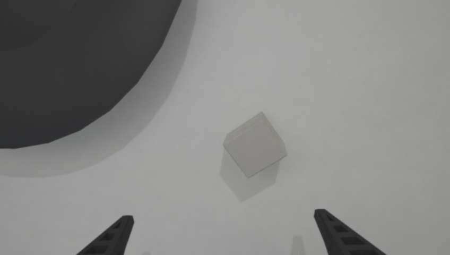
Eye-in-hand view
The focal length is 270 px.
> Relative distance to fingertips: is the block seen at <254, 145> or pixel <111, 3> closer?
the block seen at <254, 145>
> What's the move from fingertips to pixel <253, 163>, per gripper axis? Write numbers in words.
one centimetre right, two centimetres up, one centimetre forward
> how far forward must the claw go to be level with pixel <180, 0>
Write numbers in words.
three centimetres
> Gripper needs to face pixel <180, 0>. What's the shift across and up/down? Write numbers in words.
two centimetres left, nine centimetres up
